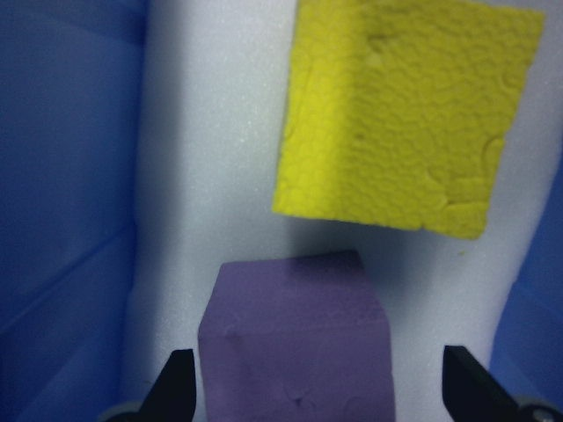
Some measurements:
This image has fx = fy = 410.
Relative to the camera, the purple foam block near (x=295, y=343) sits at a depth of 12.6 cm.
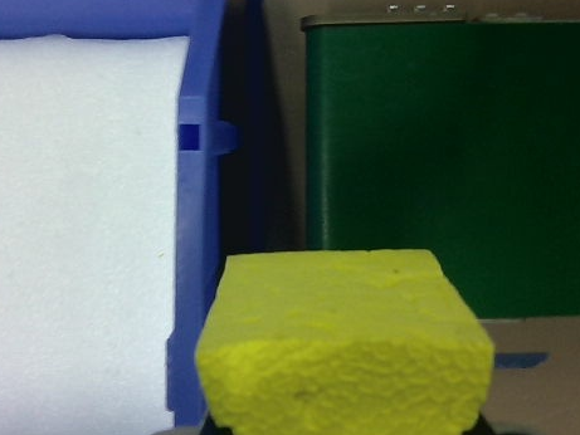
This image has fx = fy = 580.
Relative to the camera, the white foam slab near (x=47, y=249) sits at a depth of 34.0 cm.
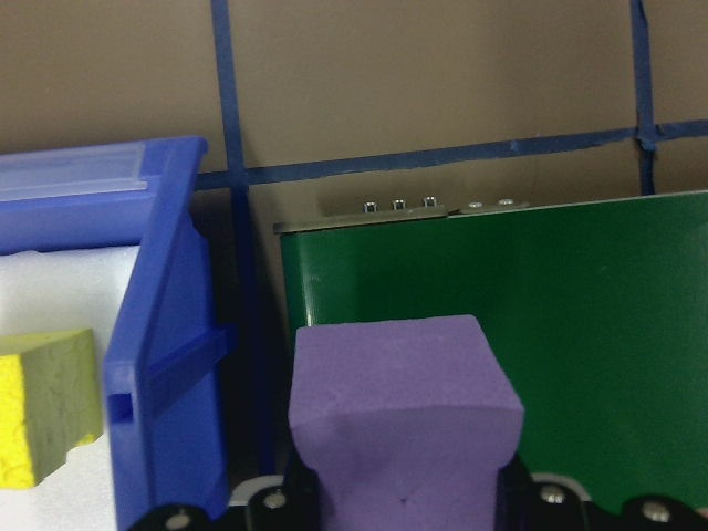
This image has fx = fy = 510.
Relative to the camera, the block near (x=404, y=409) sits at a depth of 11.5 cm.
